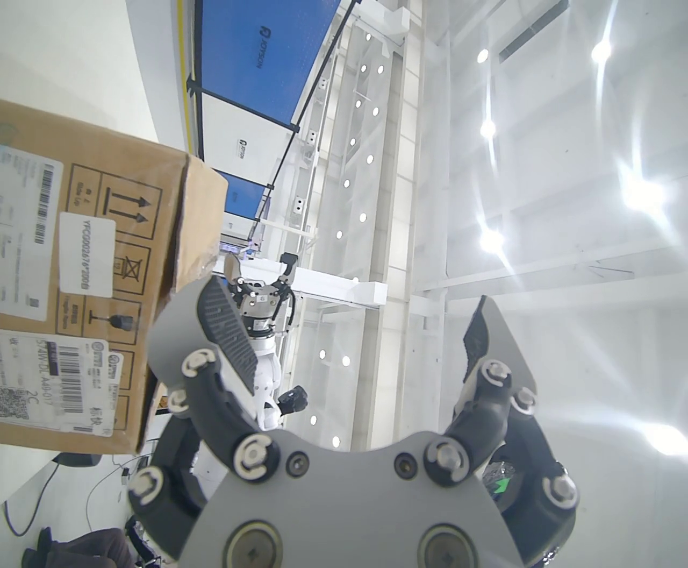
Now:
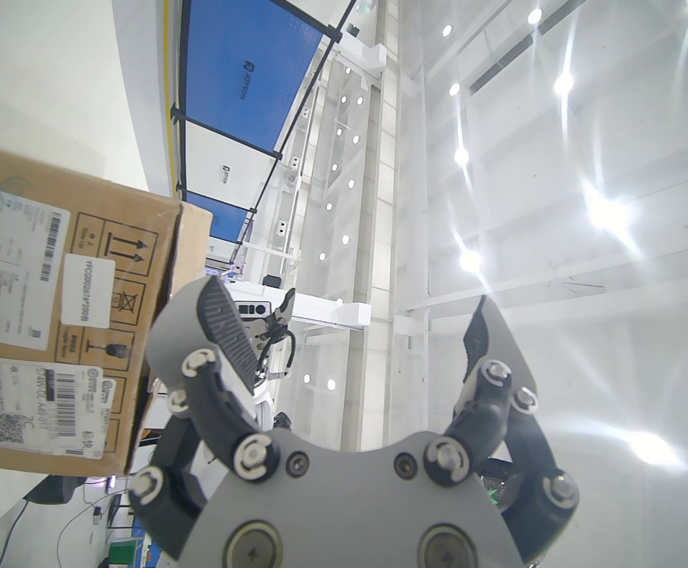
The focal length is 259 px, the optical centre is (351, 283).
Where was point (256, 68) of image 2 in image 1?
[273, 34]
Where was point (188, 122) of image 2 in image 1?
[204, 94]
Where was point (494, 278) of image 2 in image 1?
[517, 260]
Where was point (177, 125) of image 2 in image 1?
[194, 97]
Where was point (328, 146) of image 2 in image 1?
[346, 119]
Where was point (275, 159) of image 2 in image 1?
[292, 132]
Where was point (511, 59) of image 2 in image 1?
[544, 25]
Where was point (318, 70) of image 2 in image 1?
[336, 36]
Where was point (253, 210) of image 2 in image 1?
[271, 186]
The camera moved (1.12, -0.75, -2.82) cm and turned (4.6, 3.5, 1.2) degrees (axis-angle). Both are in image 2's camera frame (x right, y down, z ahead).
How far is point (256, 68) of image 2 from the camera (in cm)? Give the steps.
Same point in image 1: (273, 34)
Lens distortion: too large to triangulate
Depth: about 205.6 cm
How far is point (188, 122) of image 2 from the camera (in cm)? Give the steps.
Same point in image 1: (204, 94)
Lens distortion: too large to triangulate
Depth: about 260.7 cm
